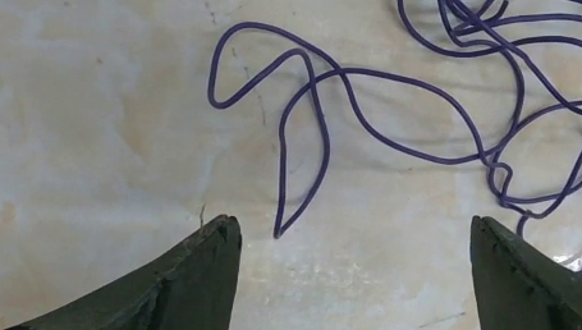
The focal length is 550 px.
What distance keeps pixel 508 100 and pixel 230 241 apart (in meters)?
0.12

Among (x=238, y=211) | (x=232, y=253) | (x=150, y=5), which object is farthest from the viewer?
(x=238, y=211)

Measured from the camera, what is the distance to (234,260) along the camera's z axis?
145 millimetres

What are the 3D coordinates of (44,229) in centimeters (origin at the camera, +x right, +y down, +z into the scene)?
(-7.8, 2.1, 18.7)

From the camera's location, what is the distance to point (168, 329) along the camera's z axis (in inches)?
3.76

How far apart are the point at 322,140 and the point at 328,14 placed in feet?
0.14

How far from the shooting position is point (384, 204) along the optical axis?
7.86 inches

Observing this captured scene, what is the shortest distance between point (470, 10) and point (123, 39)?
0.372 ft

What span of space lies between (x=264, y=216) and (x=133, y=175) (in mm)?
45

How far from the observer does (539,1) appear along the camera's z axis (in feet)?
0.61

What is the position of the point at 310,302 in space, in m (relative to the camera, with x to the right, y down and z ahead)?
(0.008, 0.051, 0.206)

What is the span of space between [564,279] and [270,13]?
121 millimetres

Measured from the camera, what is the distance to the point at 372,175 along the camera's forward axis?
196 mm

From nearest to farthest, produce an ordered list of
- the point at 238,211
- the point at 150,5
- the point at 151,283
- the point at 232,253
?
1. the point at 151,283
2. the point at 232,253
3. the point at 150,5
4. the point at 238,211

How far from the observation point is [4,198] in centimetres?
18.3

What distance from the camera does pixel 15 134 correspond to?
0.18 meters

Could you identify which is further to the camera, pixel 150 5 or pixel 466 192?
pixel 466 192

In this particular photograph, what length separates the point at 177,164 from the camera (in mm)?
187

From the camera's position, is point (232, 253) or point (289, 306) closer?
point (232, 253)

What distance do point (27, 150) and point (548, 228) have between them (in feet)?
0.62

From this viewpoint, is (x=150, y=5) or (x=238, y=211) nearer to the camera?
(x=150, y=5)

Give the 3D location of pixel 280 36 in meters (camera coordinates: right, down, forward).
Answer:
(-0.003, -0.041, 0.180)

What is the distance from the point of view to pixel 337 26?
0.18 m
